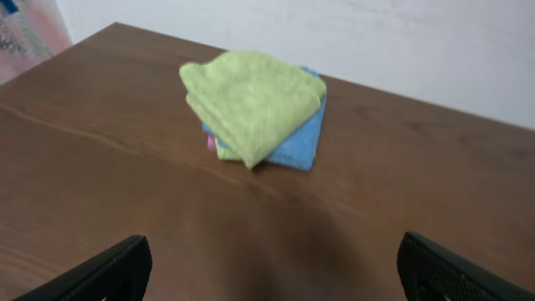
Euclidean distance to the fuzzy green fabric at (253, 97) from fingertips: 30.6 cm
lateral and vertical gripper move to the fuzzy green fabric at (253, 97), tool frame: 2.2 cm to the left / 2.8 cm down
